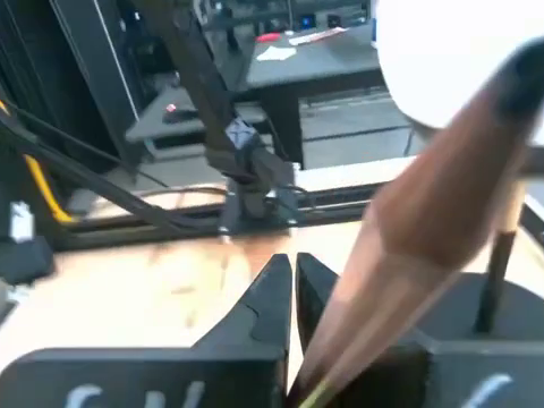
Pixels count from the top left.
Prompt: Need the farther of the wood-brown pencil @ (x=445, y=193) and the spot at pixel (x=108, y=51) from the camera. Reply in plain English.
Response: Of the pair the wood-brown pencil @ (x=445, y=193) and the spot at pixel (x=108, y=51), the one farther out is the spot at pixel (x=108, y=51).

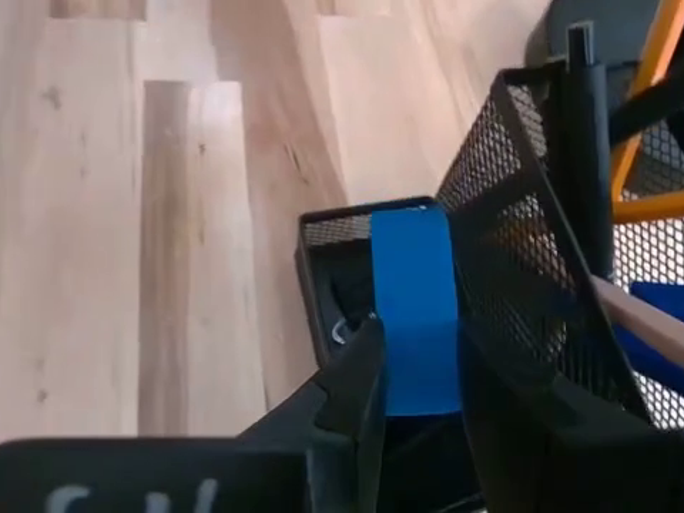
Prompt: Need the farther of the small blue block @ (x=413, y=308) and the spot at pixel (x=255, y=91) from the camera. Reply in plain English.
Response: Of the pair the small blue block @ (x=413, y=308) and the spot at pixel (x=255, y=91), the one farther out is the spot at pixel (x=255, y=91).

